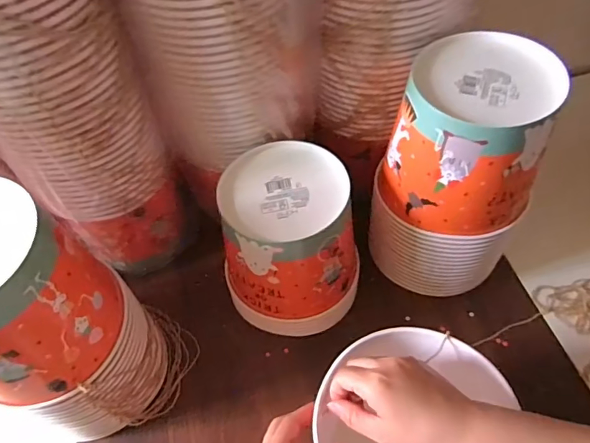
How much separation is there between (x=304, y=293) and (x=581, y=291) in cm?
35.4

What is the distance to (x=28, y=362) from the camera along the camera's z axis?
1.110ft

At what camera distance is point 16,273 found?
311 mm

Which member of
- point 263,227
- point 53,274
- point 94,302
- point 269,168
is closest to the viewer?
point 53,274

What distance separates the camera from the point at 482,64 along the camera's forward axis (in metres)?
0.445

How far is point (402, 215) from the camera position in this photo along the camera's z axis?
0.490 meters

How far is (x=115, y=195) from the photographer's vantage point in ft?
1.579

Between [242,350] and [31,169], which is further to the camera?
[242,350]

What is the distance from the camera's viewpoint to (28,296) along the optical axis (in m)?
0.318

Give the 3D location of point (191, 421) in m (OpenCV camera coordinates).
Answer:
(-0.117, 0.228, 0.486)

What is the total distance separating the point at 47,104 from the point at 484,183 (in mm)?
384

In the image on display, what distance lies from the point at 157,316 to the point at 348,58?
1.220 ft

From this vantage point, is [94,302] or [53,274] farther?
[94,302]

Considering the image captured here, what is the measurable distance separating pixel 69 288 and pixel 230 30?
24.9 cm

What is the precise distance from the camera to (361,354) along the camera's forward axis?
1.285 ft

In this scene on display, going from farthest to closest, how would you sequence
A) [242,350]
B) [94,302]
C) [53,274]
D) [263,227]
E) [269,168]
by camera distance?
[242,350] → [269,168] → [263,227] → [94,302] → [53,274]

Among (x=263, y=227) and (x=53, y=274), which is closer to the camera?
(x=53, y=274)

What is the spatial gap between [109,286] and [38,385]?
4.02 inches

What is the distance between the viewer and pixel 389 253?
56.3 centimetres

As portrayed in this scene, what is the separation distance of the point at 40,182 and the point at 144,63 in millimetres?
156

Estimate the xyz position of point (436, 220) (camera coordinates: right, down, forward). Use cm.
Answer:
(14.5, 0.3, 47.1)

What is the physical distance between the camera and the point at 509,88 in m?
0.424

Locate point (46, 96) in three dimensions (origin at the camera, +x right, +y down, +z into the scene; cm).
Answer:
(-20.4, -9.9, 38.4)
